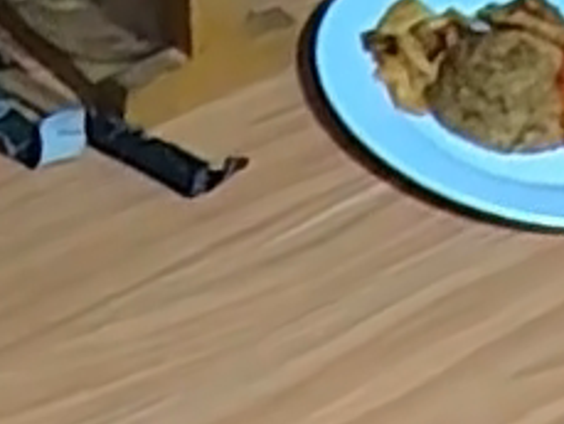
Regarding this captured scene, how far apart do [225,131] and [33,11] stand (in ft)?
0.457

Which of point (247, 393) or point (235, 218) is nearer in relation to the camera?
point (247, 393)

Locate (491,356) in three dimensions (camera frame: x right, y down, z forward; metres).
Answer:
(0.108, 0.076, 0.766)

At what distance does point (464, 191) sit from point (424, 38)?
11.6 cm

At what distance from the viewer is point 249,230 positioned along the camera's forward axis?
2.623ft

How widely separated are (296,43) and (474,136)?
125 millimetres

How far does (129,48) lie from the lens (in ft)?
2.805

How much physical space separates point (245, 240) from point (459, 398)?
0.145m

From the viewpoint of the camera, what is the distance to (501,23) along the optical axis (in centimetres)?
90.8

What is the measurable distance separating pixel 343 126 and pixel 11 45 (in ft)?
0.676

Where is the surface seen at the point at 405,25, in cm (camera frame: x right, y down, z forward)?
(7.6, -11.7, 93.7)

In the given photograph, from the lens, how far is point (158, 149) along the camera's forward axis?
0.812m

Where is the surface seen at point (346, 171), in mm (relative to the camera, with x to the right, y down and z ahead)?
(36, -23, 852)

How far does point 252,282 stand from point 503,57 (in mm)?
219

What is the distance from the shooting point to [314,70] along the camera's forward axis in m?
0.904

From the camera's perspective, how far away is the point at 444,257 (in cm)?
81.6

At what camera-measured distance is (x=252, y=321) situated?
756 millimetres

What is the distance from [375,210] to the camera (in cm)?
83.1

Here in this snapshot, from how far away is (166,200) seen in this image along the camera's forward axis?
0.802 meters
